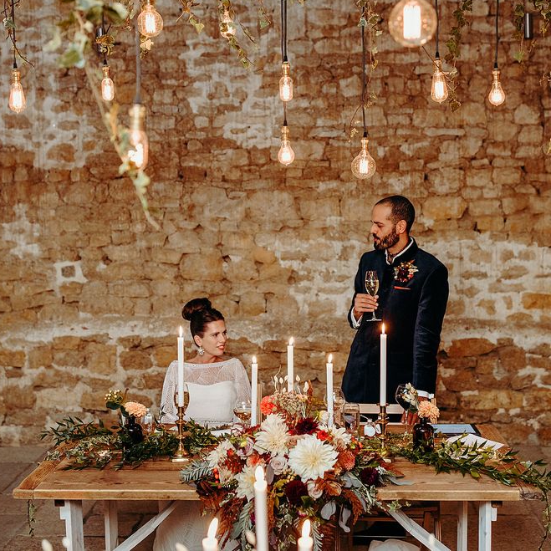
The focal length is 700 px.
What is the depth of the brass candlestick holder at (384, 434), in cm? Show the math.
Edge pixels: (380, 405), (386, 460)
True span ≈ 23.0 cm
Span in pixels = √((386 - 380)² + (460 - 405)²) = 55 px
Distance = focal length · true span / span in pixels = 700 · 23.0 / 55 = 292.7 cm
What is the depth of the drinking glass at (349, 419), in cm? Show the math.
Edge pixels: (353, 403), (353, 434)
True span ≈ 12.8 cm
Span in pixels = 434 - 403 = 31 px
Distance = focal length · true span / span in pixels = 700 · 12.8 / 31 = 289.0 cm
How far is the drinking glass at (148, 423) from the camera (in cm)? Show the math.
Edge pixels: (147, 410), (148, 434)
True span ≈ 11.3 cm
Span in pixels = √((148 - 147)² + (434 - 410)²) = 24 px
Distance = focal length · true span / span in pixels = 700 · 11.3 / 24 = 329.6 cm
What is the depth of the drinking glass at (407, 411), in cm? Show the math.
Edge pixels: (403, 384), (409, 433)
True span ≈ 20.8 cm
Span in pixels = √((409 - 403)² + (433 - 384)²) = 49 px
Distance = focal length · true span / span in pixels = 700 · 20.8 / 49 = 297.1 cm
